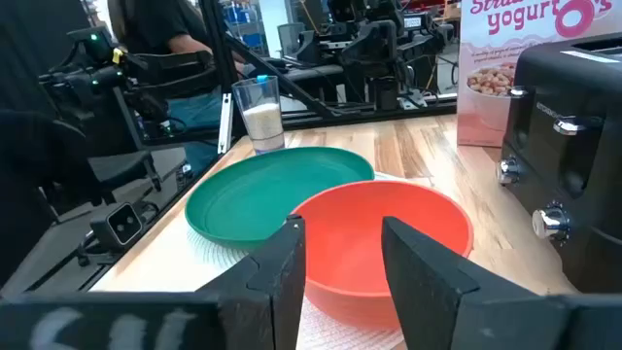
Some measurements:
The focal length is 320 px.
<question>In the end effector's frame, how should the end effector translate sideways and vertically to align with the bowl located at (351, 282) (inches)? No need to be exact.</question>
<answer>Right 1 in / down 5 in.</answer>
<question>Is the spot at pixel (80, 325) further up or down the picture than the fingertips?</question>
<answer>Down.</answer>
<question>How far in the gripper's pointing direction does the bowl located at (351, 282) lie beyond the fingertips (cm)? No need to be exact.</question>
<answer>14 cm.</answer>
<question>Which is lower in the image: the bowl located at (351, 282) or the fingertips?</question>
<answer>The bowl located at (351, 282).</answer>
